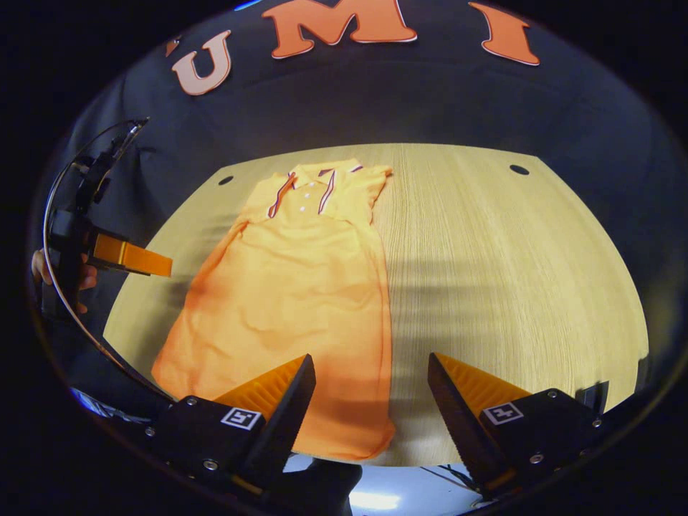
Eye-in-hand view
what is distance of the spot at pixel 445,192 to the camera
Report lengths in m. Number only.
0.370
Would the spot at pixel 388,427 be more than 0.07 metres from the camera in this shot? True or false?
true
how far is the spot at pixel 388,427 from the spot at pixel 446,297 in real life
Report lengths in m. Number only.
0.169
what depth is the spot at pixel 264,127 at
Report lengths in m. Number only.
0.580
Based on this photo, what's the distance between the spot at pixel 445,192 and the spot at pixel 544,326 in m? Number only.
0.300
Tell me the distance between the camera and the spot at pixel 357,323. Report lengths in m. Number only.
0.231
